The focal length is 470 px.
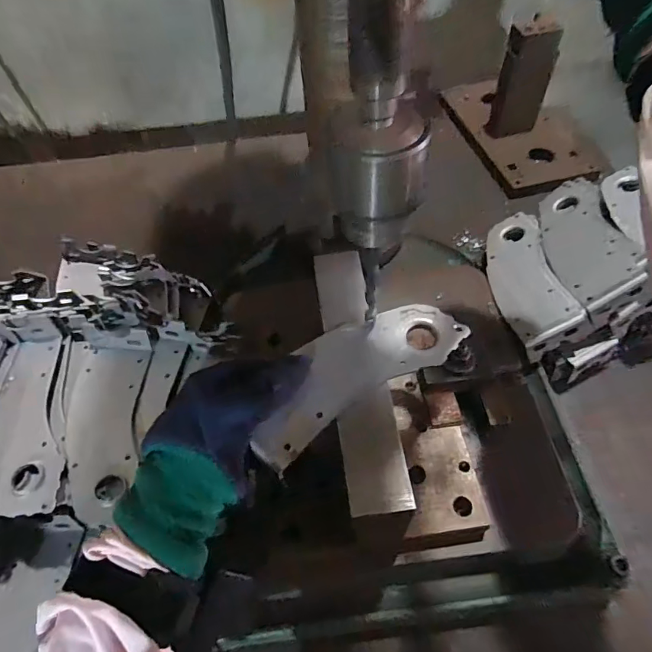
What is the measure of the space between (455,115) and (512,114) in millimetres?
105

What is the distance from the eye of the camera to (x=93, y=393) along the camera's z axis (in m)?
0.436

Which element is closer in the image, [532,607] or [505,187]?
[532,607]

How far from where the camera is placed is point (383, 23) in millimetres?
177

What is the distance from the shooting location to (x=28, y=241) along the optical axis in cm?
67.0

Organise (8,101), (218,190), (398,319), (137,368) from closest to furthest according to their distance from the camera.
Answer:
(398,319)
(137,368)
(218,190)
(8,101)

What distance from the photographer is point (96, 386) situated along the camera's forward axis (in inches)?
17.36

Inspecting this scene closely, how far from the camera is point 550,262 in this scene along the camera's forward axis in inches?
20.29

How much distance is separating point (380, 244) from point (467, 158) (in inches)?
22.20

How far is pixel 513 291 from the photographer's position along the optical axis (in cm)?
50.8

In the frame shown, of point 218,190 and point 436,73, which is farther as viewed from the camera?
point 436,73

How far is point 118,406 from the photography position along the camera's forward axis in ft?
1.412

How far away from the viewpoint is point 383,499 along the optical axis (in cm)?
28.5

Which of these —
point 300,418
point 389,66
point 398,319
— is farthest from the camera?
point 398,319

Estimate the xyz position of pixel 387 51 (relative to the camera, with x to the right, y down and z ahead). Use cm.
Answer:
(2.4, -10.8, 18.4)

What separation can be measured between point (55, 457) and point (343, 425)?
24.8 cm

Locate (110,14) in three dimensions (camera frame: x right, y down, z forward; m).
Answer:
(-0.467, -0.675, 1.013)

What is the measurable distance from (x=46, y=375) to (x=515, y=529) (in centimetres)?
44.2

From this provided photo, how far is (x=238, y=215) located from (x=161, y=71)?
65.6cm

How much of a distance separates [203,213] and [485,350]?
459mm

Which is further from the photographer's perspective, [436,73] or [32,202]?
[436,73]

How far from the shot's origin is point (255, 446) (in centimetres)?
30.5

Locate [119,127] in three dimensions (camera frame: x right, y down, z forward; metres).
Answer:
(-0.525, -0.506, 1.190)
